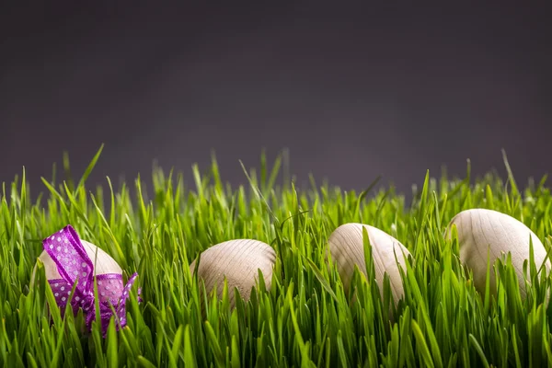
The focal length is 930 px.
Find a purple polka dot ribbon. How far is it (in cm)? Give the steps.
Position in the image: (85, 281)
Edges: (48, 236), (123, 326)
Apparent size = √((123 − 48)² + (326 − 236)²) = 117 px
Actual size ≈ 5.7 cm
Depth = focal length × actual size ÷ apparent size = 930 × 5.7 ÷ 117 = 45.3 cm
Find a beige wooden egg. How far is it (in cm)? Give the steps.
Position in the image: (497, 242)
Edges: (449, 224), (549, 270)
Apparent size = √((549 − 449)² + (270 − 224)²) = 110 px
Actual size ≈ 5.7 cm
Depth = focal length × actual size ÷ apparent size = 930 × 5.7 ÷ 110 = 48.2 cm
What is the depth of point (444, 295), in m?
0.422
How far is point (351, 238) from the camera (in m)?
0.470
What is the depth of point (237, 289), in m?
0.441
